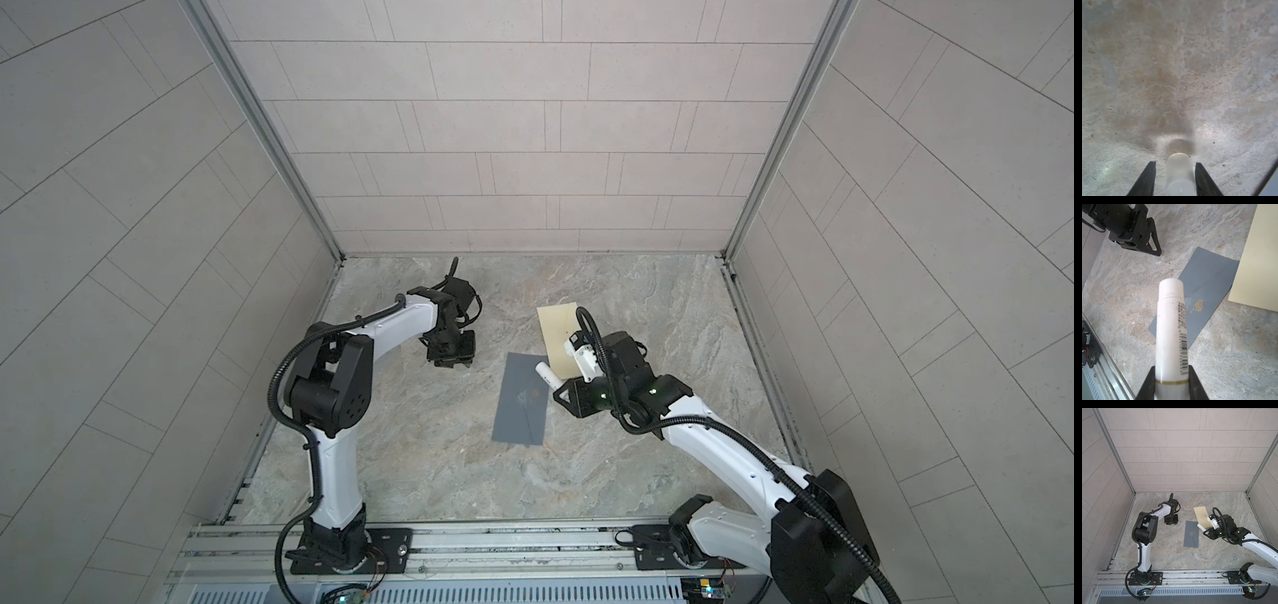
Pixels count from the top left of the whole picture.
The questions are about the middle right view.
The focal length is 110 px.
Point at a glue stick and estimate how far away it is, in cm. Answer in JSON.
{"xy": [1170, 322], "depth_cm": 8.4}
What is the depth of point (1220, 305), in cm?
20.8
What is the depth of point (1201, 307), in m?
0.223
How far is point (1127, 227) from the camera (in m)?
0.213
